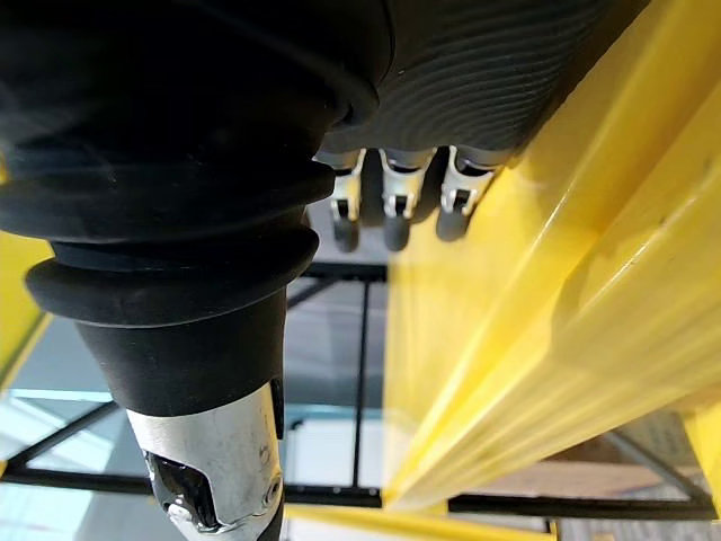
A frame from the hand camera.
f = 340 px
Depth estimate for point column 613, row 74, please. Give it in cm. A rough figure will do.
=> 7 centimeters
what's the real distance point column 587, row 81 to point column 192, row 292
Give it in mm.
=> 94 millimeters
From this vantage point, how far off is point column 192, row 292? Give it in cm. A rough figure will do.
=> 6 centimeters
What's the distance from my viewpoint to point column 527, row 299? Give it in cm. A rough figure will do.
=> 10 centimeters
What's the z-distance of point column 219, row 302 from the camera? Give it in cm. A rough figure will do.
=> 6 centimeters
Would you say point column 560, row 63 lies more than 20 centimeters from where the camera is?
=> Nope
